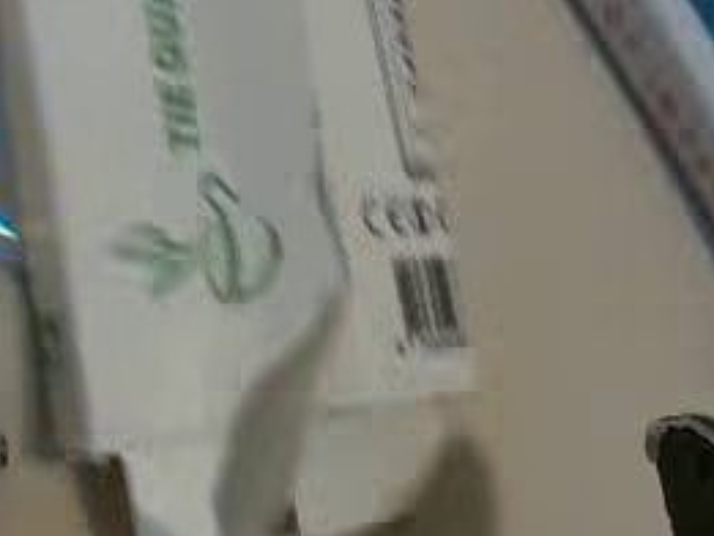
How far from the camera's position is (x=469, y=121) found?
136mm

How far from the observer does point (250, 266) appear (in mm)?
110

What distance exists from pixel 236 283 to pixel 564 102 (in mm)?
55

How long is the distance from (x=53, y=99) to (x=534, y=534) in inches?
2.81

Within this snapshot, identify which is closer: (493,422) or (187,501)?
(187,501)

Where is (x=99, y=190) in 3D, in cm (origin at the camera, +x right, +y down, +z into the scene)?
(-2.4, -0.7, 10.5)

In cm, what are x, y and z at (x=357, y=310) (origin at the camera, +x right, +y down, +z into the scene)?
(0.0, 0.5, 11.7)

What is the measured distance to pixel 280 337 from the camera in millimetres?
111

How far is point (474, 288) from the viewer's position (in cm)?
13.1

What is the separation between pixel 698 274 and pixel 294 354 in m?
0.06

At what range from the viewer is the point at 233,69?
0.11m

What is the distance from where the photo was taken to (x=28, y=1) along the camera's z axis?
10.6 cm

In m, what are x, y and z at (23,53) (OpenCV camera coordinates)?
(-0.032, -0.020, 0.106)

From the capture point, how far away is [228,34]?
114 millimetres

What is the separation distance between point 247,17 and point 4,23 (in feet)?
0.08

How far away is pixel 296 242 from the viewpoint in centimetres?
11.3

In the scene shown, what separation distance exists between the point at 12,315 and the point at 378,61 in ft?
0.16

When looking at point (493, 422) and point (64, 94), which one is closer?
point (64, 94)

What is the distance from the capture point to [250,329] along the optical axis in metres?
0.11
